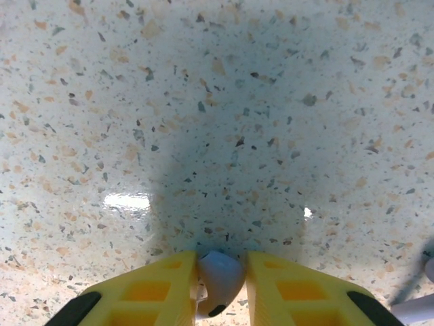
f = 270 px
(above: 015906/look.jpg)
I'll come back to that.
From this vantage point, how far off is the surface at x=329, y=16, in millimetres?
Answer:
The range from the camera to the surface at x=329, y=16 is 68 mm.
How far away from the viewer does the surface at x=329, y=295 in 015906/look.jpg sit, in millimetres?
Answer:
The distance between the camera and the surface at x=329, y=295 in 015906/look.jpg comes out to 62 mm.
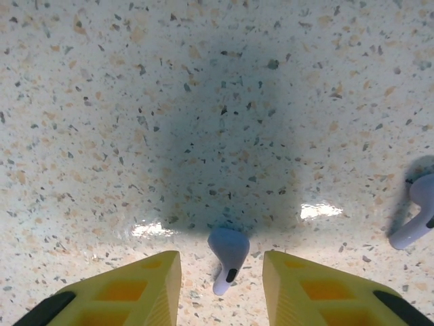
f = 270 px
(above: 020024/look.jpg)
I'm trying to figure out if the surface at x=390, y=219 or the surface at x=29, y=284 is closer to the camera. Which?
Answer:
Of the surface at x=29, y=284 and the surface at x=390, y=219, the one nearer the lens is the surface at x=390, y=219.
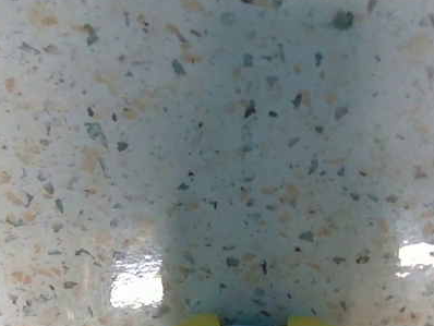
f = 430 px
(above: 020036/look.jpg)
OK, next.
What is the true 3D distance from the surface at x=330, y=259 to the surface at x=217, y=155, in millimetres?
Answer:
The 3D distance between the surface at x=330, y=259 and the surface at x=217, y=155 comes to 31 mm.
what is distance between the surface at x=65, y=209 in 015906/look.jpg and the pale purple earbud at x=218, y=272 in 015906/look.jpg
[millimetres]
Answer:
The distance from the surface at x=65, y=209 in 015906/look.jpg to the pale purple earbud at x=218, y=272 in 015906/look.jpg is 55 mm.
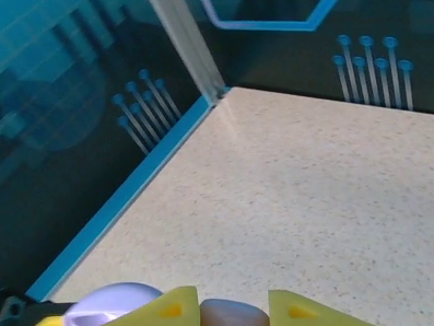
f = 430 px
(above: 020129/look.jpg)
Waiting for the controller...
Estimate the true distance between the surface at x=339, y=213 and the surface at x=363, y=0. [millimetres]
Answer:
Going straight from the surface at x=339, y=213 to the surface at x=363, y=0 covers 300 mm.
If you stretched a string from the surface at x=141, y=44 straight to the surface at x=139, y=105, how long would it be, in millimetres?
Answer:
The distance separating the surface at x=141, y=44 and the surface at x=139, y=105 is roughly 117 mm.
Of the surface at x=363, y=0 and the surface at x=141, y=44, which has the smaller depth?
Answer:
The surface at x=363, y=0 and the surface at x=141, y=44 differ in depth, and the closer of them is the surface at x=363, y=0.
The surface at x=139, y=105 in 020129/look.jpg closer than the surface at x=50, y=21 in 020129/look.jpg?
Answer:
no
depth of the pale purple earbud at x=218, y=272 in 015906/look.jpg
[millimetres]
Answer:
The distance between the camera and the pale purple earbud at x=218, y=272 in 015906/look.jpg comes out to 83 mm.
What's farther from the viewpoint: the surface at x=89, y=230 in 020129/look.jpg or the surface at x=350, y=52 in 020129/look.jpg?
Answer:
Of the surface at x=89, y=230 in 020129/look.jpg and the surface at x=350, y=52 in 020129/look.jpg, the one with the larger depth is the surface at x=89, y=230 in 020129/look.jpg.
